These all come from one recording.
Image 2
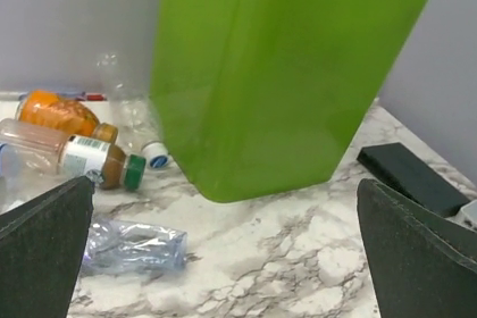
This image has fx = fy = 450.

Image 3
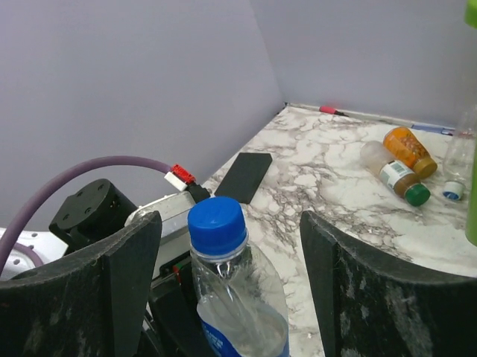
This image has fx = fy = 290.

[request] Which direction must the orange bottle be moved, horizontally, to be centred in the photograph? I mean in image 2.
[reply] right
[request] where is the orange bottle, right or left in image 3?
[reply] right
